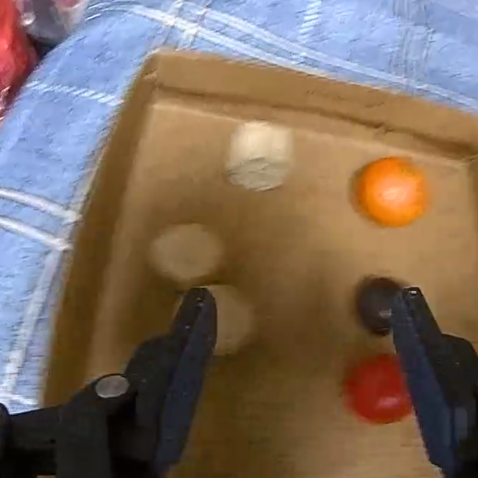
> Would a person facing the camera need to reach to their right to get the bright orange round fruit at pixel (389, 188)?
no
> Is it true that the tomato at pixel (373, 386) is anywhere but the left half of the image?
yes
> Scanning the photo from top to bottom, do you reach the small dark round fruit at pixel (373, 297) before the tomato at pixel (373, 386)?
yes
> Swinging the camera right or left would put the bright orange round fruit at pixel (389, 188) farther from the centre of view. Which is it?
left
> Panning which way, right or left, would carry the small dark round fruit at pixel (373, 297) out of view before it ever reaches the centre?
left
